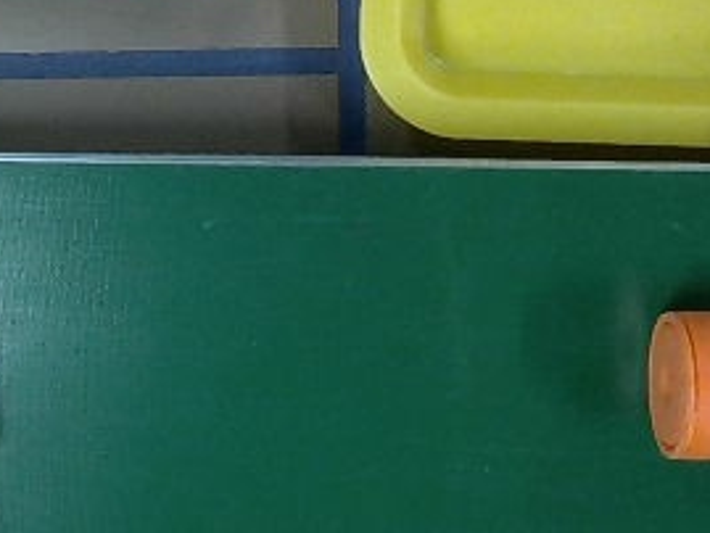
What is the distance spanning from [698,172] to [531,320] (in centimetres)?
7.0

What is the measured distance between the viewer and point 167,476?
1.323 feet

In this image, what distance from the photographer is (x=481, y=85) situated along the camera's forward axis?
43.7 cm

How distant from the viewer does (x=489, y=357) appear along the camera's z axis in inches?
15.78

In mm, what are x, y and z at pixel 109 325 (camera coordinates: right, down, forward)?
(-79, 19, 395)

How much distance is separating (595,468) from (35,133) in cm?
23.3

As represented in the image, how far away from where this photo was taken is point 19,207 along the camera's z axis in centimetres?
38.7

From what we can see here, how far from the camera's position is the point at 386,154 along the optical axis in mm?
458

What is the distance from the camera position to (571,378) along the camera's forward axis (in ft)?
1.32

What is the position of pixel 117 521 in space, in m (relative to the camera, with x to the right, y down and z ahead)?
(-0.078, 0.084, 0.405)

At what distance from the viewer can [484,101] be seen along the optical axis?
42.6 centimetres

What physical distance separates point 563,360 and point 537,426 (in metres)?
0.02

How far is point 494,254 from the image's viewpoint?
39.5 cm

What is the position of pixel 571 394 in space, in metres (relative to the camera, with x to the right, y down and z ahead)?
(0.070, 0.041, 0.404)

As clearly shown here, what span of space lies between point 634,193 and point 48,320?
0.630 feet

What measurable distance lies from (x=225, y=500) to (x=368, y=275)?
0.09 meters

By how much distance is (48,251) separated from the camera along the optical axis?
0.39 meters

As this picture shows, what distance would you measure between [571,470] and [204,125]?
0.591 ft
